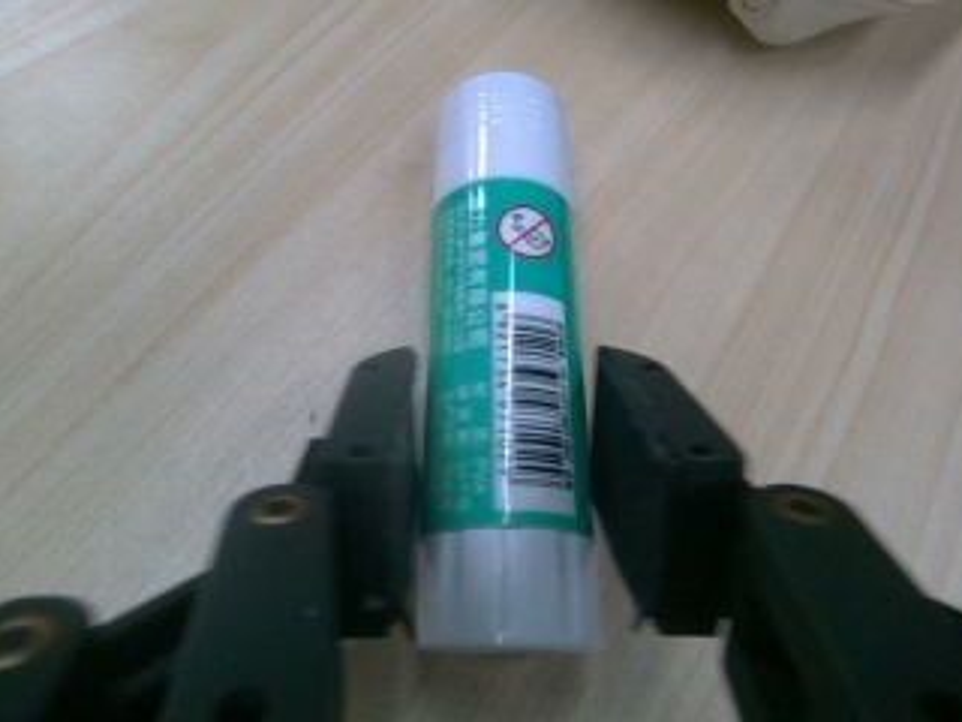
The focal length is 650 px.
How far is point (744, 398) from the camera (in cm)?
12.5
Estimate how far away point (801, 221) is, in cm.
14.6
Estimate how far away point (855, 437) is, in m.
0.124
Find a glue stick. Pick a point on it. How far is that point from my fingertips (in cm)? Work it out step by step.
Where the fingertips would meet: at (501, 398), depth ~ 11.2 cm
Glue stick: at (506, 585), depth ~ 7.6 cm
Forward = object depth - fingertip depth = 7.6 - 11.2 = -3.6 cm
Right of the fingertips ~ -0.3 cm
Down from the fingertips ~ 2.0 cm
Distance = sqrt(forward**2 + right**2 + down**2) = sqrt((-3.6)**2 + (-0.3)**2 + 2.0**2) = 4.1 cm
